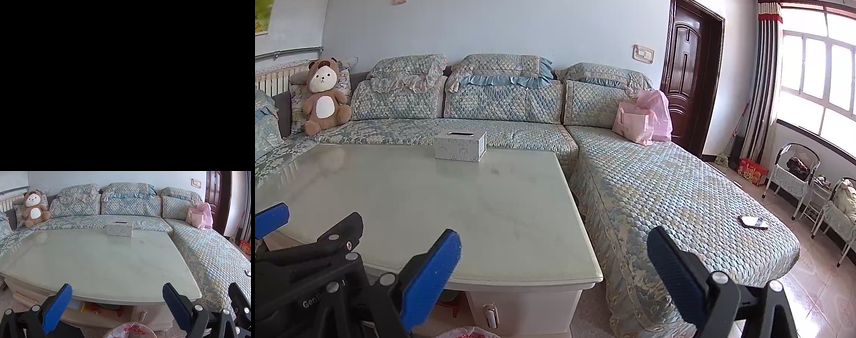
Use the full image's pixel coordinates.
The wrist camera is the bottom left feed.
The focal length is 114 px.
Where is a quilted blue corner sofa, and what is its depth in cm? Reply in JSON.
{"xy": [211, 253], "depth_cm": 70.7}
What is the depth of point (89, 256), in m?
0.606
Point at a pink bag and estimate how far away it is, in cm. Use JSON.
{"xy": [199, 218], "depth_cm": 117.9}
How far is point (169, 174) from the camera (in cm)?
152.9
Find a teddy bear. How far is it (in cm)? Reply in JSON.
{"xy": [34, 208], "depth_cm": 140.9}
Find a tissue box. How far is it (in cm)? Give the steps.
Position in the image: (119, 228)
Edges: (106, 227), (132, 229)
Size in the image = sqrt((132 - 106)**2 + (229 - 227)**2) = 26 px
Physical size ~ 18.9 cm
Distance = focal length * physical size / size in the image = 114 * 18.9 / 26 = 82.9 cm
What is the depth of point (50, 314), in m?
0.068
